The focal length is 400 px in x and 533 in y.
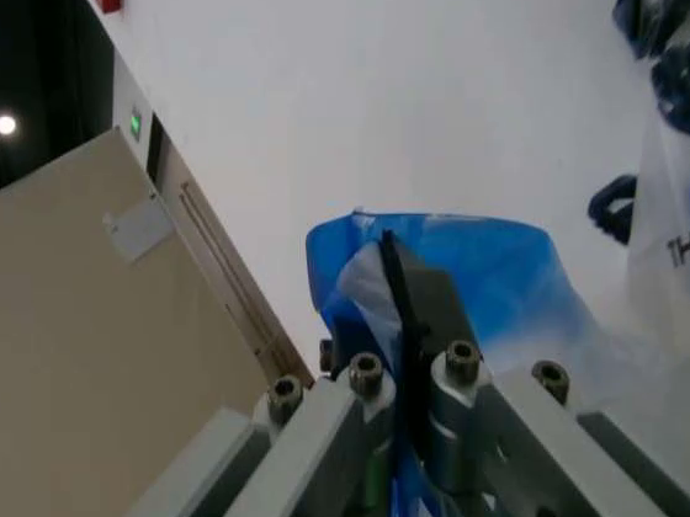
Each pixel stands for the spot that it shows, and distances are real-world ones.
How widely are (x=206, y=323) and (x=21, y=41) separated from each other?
262.4 cm

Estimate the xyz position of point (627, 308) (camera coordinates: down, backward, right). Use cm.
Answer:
(4.0, -43.0, 30.5)

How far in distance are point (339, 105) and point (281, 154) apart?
15.8 cm

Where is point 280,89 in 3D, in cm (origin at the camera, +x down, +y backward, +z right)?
(-20.2, -63.3, -10.3)

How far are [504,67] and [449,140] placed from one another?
9.2cm

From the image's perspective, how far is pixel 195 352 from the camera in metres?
2.034

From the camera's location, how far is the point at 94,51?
3245 mm

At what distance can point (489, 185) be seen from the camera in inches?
18.86

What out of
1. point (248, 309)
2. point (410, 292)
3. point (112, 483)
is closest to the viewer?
point (410, 292)

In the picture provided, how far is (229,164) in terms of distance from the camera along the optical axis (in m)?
0.799

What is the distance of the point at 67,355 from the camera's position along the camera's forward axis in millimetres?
1733

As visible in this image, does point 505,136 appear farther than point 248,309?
No

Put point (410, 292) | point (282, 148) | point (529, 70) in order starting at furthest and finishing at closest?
1. point (282, 148)
2. point (529, 70)
3. point (410, 292)

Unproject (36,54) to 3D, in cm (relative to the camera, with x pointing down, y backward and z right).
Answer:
(-127.5, -326.6, -257.4)

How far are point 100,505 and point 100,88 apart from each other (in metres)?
2.846

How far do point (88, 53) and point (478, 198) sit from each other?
12.871 ft

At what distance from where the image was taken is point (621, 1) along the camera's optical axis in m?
0.326

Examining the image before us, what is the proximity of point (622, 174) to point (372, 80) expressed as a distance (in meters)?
0.296

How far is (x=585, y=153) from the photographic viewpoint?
1.317 ft

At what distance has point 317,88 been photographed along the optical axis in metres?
0.586

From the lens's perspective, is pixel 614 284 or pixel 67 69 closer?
pixel 614 284

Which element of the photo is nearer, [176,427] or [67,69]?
[176,427]

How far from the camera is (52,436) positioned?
5.376 ft
